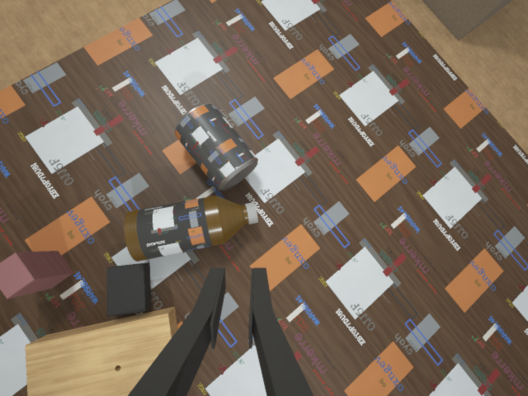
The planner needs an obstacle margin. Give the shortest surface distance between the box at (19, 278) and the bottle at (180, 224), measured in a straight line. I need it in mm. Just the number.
98
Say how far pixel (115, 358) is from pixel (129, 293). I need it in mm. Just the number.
76
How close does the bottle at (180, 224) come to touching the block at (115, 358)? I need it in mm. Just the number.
73
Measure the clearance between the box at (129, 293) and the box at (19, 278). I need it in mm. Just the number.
55
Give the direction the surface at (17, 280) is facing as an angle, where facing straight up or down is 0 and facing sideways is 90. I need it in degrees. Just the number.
0
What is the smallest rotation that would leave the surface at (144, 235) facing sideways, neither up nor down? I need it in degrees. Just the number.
81
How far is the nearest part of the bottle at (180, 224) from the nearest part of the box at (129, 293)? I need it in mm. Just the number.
5
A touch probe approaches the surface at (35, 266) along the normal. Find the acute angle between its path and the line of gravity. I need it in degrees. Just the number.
90
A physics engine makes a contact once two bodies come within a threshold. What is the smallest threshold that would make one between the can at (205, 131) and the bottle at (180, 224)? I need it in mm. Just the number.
9
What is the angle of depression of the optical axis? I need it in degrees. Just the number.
78
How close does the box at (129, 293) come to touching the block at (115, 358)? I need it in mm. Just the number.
7
